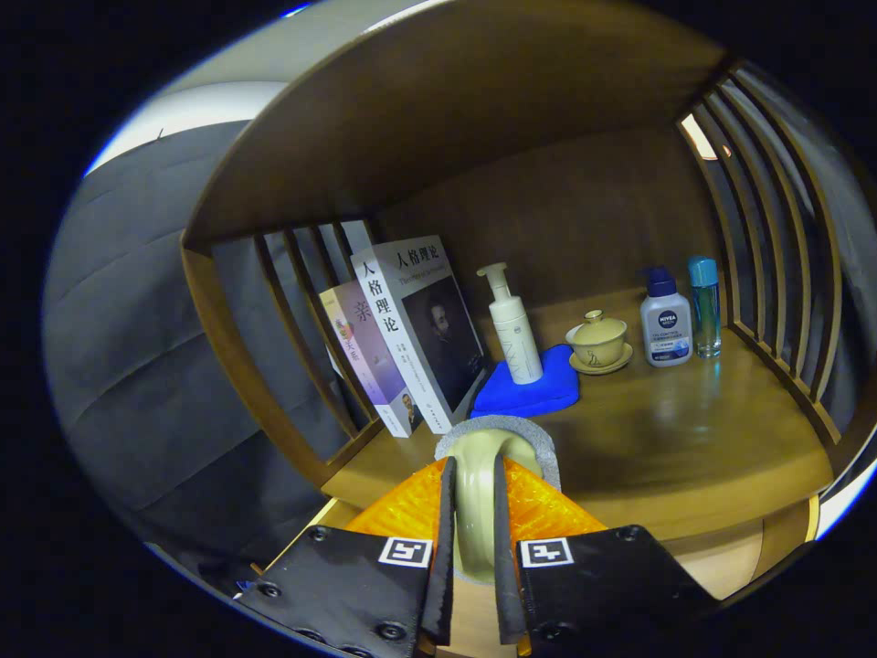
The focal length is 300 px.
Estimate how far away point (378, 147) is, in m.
0.226
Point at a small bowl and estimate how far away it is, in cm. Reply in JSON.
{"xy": [597, 350], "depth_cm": 34.9}
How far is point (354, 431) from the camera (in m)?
0.377
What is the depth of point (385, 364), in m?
0.362
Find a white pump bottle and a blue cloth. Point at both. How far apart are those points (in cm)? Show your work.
White pump bottle: pixel (508, 313), depth ≈ 36.8 cm
Blue cloth: pixel (544, 396), depth ≈ 34.1 cm
Offset in the image plane ≈ 12.0 cm
Depth offset = 36.8 − 34.1 = 2.7 cm
Straight-line distance = √(offset in the image plane² + depth offset²) = √(12.0² + 2.7²) = 12.3 cm
